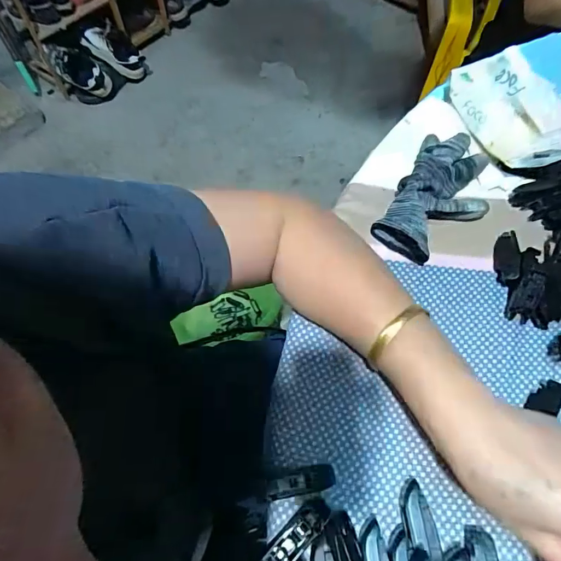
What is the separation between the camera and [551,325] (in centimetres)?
33.9

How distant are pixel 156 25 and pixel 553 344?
2.252 m

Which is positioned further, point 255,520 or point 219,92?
point 219,92

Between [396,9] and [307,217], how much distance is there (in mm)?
2464

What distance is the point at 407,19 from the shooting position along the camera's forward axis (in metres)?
2.229

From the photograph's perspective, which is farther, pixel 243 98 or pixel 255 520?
pixel 243 98

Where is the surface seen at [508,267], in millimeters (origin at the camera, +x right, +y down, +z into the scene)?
(196, -12, 348)

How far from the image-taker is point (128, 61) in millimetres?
1726

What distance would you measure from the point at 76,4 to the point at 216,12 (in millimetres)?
1014

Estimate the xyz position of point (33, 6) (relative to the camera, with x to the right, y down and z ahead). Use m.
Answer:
(-0.966, -1.071, 1.579)

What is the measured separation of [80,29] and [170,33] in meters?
0.461

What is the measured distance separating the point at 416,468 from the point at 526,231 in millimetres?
256

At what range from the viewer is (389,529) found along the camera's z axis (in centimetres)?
27.7

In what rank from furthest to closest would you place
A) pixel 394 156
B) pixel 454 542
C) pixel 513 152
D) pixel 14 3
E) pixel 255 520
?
pixel 14 3
pixel 255 520
pixel 394 156
pixel 513 152
pixel 454 542

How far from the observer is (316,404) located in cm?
31.4

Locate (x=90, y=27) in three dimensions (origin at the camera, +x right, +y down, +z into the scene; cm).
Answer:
(-78.8, -105.1, 167.6)

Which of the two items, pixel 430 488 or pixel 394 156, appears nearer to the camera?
pixel 430 488

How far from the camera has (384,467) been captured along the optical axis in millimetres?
295

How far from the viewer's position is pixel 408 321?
0.275 m

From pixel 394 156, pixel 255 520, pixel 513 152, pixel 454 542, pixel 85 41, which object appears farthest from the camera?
pixel 85 41

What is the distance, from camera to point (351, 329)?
0.329 metres

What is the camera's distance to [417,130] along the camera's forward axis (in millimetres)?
456

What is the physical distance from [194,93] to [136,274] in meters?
1.687
